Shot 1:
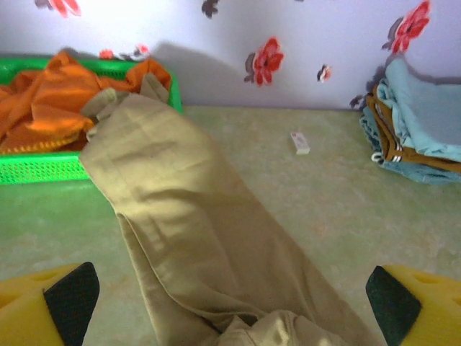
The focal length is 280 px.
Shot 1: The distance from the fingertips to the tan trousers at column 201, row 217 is 385 millimetres.
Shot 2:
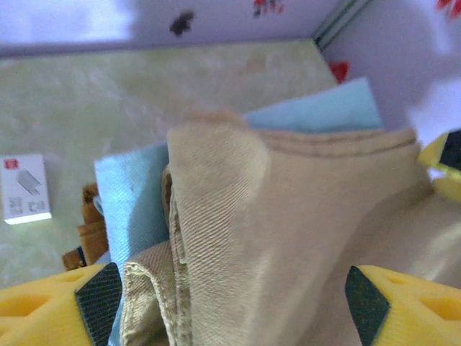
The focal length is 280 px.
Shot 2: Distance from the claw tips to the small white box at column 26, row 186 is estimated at 217 millimetres.
